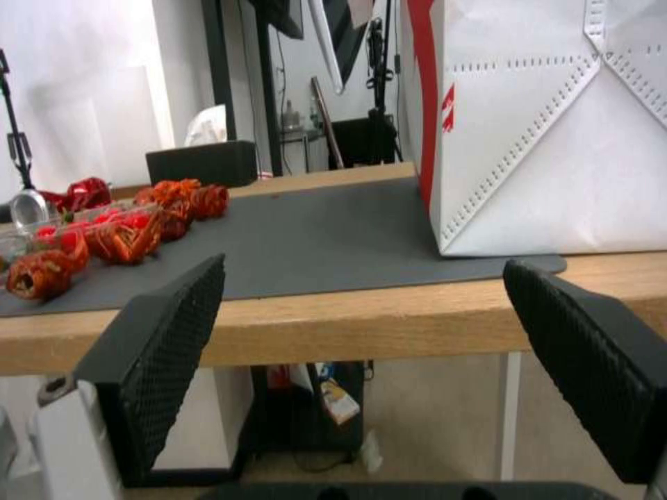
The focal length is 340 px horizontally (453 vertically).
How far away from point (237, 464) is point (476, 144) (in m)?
1.186

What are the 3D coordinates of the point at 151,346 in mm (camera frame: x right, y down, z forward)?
(-44, 17, 80)

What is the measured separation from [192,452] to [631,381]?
127.5 cm

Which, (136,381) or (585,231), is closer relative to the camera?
(136,381)

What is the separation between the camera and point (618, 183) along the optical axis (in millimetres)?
202

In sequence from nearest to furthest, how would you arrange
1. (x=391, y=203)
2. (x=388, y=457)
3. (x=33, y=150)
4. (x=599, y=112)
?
(x=599, y=112) → (x=391, y=203) → (x=33, y=150) → (x=388, y=457)

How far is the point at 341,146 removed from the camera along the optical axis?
2.804 m

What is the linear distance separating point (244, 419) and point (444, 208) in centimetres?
120.0

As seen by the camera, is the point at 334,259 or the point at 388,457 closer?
the point at 334,259

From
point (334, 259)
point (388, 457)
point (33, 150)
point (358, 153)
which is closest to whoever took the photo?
point (334, 259)

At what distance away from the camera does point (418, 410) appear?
4.371 feet

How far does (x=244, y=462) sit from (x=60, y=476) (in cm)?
125.9

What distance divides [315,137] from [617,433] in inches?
87.73

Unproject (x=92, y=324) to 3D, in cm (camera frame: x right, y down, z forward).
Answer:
(-16.0, 3.6, 22.0)

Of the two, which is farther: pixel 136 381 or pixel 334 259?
pixel 334 259

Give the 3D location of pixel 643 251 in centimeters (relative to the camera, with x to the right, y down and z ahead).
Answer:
(19.1, 0.0, 20.7)

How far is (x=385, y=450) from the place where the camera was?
116.8 centimetres

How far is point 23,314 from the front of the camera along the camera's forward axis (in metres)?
0.251

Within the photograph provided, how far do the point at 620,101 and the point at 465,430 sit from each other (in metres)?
1.207

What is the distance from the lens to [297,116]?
1982mm

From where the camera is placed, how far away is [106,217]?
384 mm

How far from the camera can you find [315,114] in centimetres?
270.1

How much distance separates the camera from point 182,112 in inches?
36.02
